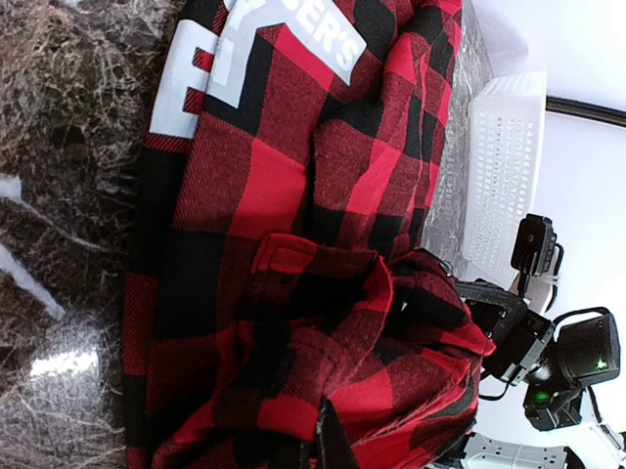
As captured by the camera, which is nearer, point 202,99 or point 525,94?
point 202,99

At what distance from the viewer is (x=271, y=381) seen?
89mm

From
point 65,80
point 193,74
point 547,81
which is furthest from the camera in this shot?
point 547,81

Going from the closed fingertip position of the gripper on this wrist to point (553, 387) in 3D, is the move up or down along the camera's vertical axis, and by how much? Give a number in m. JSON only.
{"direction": "down", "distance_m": 0.109}

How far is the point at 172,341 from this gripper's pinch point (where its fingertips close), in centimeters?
5.2

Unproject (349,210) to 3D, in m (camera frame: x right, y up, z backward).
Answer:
(0.021, 0.012, -0.157)

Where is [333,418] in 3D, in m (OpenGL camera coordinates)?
(0.007, -0.047, -0.078)

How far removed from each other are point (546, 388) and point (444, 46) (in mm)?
358

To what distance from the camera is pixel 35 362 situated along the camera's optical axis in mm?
75

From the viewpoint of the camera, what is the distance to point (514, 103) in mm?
337

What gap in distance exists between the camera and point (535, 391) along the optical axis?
279 mm

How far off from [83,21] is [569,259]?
877mm

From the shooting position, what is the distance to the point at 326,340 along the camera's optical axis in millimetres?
103

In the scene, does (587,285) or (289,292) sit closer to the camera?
(289,292)

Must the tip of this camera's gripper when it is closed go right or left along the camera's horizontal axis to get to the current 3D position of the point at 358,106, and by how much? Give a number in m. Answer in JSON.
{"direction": "right", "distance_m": 0.022}

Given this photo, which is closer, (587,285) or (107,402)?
(107,402)

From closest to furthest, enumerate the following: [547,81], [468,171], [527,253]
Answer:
[527,253] < [468,171] < [547,81]

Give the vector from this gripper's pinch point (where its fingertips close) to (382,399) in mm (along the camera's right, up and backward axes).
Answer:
(30, -14, -33)

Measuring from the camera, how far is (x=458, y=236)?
0.492 metres

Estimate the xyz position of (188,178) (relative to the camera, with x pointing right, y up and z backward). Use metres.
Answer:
(-0.034, 0.017, -0.093)

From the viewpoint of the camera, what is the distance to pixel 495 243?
0.459m

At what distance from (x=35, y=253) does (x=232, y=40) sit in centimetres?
8.8

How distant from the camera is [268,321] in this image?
5.13 inches

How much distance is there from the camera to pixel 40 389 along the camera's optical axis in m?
0.077

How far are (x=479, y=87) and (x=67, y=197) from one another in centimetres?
55.5

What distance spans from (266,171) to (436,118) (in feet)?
0.672

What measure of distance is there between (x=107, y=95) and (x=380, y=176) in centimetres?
13.1
